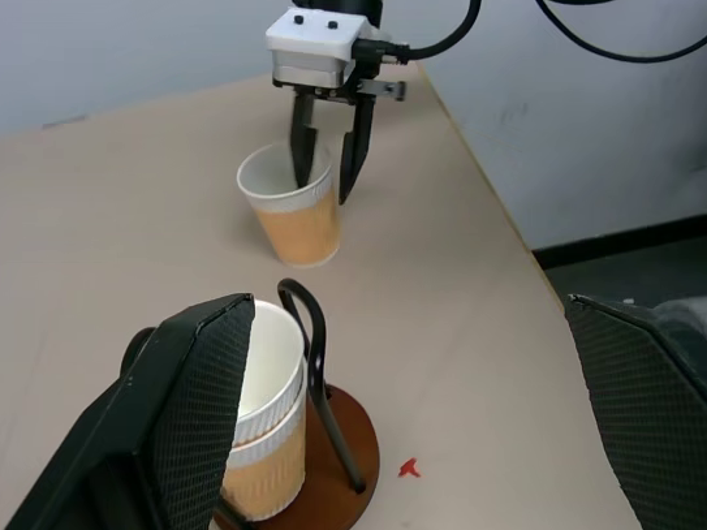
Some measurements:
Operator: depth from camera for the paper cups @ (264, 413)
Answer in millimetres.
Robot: The depth is 203 millimetres.
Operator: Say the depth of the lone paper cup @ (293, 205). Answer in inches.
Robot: Looks like 14.4 inches.
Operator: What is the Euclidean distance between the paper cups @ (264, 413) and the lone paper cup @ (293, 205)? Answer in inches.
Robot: Estimated: 7.6 inches.
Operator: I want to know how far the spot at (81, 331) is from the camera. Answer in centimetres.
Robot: The depth is 40.9 centimetres.
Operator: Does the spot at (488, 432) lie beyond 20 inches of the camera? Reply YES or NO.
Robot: NO.
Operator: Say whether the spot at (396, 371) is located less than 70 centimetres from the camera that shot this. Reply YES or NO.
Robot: YES.
